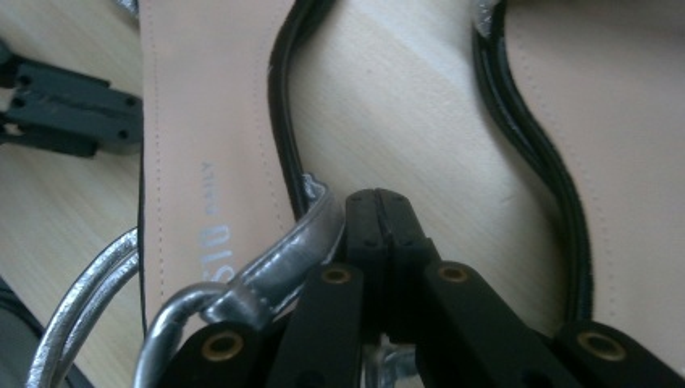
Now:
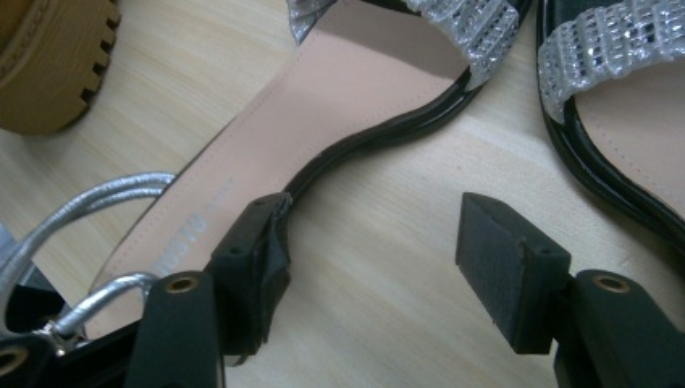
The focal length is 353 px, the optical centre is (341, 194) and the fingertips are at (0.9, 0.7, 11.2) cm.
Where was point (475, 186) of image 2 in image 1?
[381, 96]
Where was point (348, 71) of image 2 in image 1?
out of view
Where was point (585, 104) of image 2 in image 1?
[515, 17]
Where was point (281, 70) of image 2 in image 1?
out of view
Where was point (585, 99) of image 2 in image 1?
[517, 11]
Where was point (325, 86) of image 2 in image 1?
out of view
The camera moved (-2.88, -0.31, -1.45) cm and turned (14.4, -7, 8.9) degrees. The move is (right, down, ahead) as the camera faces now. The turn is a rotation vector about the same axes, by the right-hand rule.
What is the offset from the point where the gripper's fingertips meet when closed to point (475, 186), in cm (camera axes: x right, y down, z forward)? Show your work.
Same point in image 1: (381, 96)
Lens distortion: small
Without the rotation = (381, 96) rotated by (-14.4, 7, -8.9) degrees = (414, 178)
Parallax in x = 414 − 475 = -61 px
Pixels from centre = 414 − 341 = 73 px
Depth = (focal length × move right − pixels from centre × move ahead) ÷ parallax = (353 × (-2.88) − 73 × (-1.45)) ÷ (-61) = (-1016.64 − (-105.85)) ÷ (-61) = -910.79 ÷ (-61) = 14.9 cm
Right of the camera = (x − centre x) × depth ÷ focal length = (475 − 341) × 14.9 ÷ 353 = 5.7 cm
Down from the camera = (y − centre y) × depth ÷ focal length = (186 − 194) × 14.9 ÷ 353 = -0.3 cm
From the fingertips = (right, down, depth) − fingertips = (5.7, -0.3, 14.9) − (0.9, 0.7, 11.2) = (4.8, -1.0, 3.7) cm
Would closing now pinch that exact spot? no
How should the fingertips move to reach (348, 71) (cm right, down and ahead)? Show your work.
Same point in image 1: out of view, so can't triangulate
Estimated depth ≈ 17.4 cm
Right of the camera = (x − centre x) × depth ÷ focal length = (348 − 341) × 17.4 ÷ 353 = 0.3 cm
Down from the camera = (y − centre y) × depth ÷ focal length = (71 − 194) × 17.4 ÷ 353 = -6.1 cm
From the fingertips = (right, down, depth) − fingertips = (0.3, -6.1, 17.4) − (0.9, 0.7, 11.2) = (-0.6, -6.8, 6.2) cm
Would closing now pinch that exact spot? no
